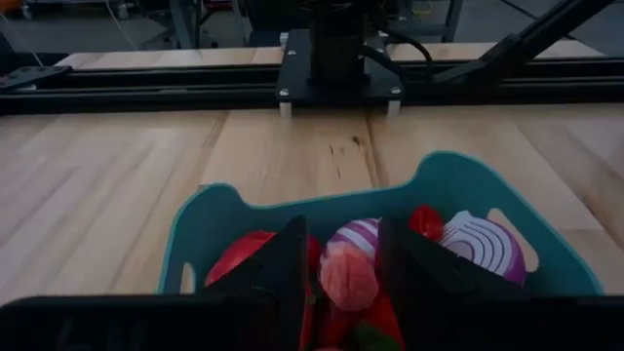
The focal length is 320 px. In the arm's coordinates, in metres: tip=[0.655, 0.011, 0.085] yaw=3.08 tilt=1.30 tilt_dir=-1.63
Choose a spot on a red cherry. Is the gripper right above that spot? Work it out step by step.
Red cherry: at (425, 219)
Going straight down, the gripper lands at: (340, 289)
Error right in the picture ≈ 0.046 m
Error up in the picture ≈ 0.038 m
Picture right, in the arm's axes = (cos(yaw), sin(yaw)) = (cos(3.08), sin(3.08)) = (-0.998, 0.062)
Picture up, in the arm's axes = (-sin(yaw), cos(yaw)) = (-0.062, -0.998)
Move = error right × picture right + error up × picture up = 0.046 × (-0.998, 0.062) + 0.038 × (-0.062, -0.998) = (-0.048, -0.035) m
Goal = tip + move = (0.655, 0.011) + (-0.048, -0.035) = (0.607, -0.024) m
Distance to move = √((-0.048)² + (-0.035)²) = 0.059 m
Lined up (within 0.02 m)? 0.059 ≥ 0.02, so no
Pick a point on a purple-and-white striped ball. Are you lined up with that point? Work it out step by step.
Purple-and-white striped ball: at (356, 233)
Going straight down, the gripper lands at: (340, 289)
Error right in the picture ≈ 0.009 m
Error up in the picture ≈ 0.028 m
Picture right, in the arm's axes = (cos(yaw), sin(yaw)) = (cos(3.08), sin(3.08)) = (-0.998, 0.062)
Picture up, in the arm's axes = (-sin(yaw), cos(yaw)) = (-0.062, -0.998)
Move = error right × picture right + error up × picture up = 0.009 × (-0.998, 0.062) + 0.028 × (-0.062, -0.998) = (-0.011, -0.027) m
Goal = tip + move = (0.655, 0.011) + (-0.011, -0.027) = (0.644, -0.016) m
Distance to move = √((-0.011)² + (-0.027)²) = 0.029 m
Lined up (within 0.02 m)? 0.029 ≥ 0.02, so no
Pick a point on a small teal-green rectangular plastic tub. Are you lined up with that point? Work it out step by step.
Small teal-green rectangular plastic tub: at (455, 184)
Going straight down, the gripper lands at: (340, 289)
Error right in the picture ≈ 0.063 m
Error up in the picture ≈ 0.053 m
Picture right, in the arm's axes = (cos(yaw), sin(yaw)) = (cos(3.08), sin(3.08)) = (-0.998, 0.062)
Picture up, in the arm's axes = (-sin(yaw), cos(yaw)) = (-0.062, -0.998)
Move = error right × picture right + error up × picture up = 0.063 × (-0.998, 0.062) + 0.053 × (-0.062, -0.998) = (-0.066, -0.049) m
Goal = tip + move = (0.655, 0.011) + (-0.066, -0.049) = (0.589, -0.038) m
Distance to move = √((-0.066)² + (-0.049)²) = 0.082 m
Lined up (within 0.02 m)? 0.082 ≥ 0.02, so no
